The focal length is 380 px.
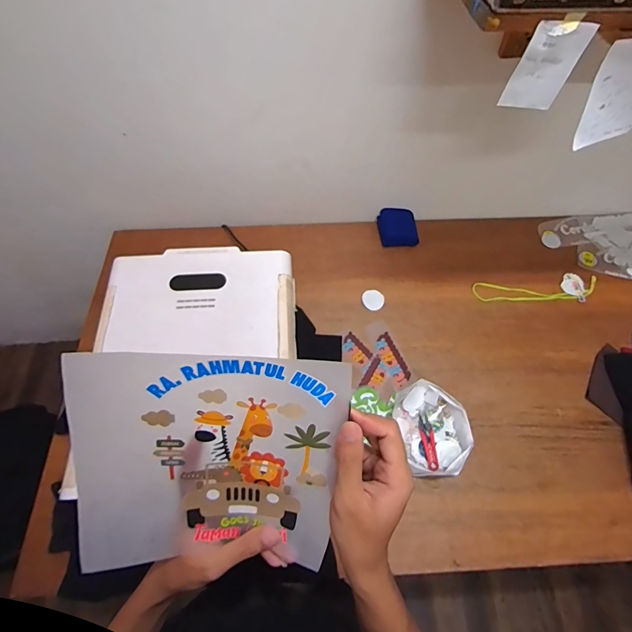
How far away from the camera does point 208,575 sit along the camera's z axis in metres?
0.328

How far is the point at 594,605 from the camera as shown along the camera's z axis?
1.319m

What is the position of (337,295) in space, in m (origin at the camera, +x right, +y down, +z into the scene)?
(0.060, -0.056, 1.042)

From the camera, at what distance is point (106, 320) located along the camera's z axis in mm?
794

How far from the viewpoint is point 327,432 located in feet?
0.996

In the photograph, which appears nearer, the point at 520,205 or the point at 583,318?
the point at 583,318

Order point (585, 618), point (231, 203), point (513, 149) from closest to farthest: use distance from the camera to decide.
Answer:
point (513, 149) → point (231, 203) → point (585, 618)

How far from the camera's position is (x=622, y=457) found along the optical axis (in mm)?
835

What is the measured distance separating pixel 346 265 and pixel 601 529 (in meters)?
0.840

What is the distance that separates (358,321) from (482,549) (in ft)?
1.840

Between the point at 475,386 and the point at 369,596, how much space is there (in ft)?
2.289

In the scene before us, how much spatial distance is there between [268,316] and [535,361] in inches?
26.34

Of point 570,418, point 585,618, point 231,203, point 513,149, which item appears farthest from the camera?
point 585,618

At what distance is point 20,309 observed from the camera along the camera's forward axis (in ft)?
5.274

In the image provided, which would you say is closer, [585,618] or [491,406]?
[491,406]

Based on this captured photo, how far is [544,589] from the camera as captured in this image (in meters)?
1.397

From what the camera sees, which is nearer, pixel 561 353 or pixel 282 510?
pixel 282 510

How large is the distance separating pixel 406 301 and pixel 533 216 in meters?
0.540

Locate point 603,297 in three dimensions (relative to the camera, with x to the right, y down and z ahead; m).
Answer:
(0.790, -0.051, 1.035)

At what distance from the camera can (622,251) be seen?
112.1 cm

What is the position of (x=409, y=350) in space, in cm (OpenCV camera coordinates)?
(23.8, 8.6, 95.6)

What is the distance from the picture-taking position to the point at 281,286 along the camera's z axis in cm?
83.0

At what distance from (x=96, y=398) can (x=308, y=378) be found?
0.156 m
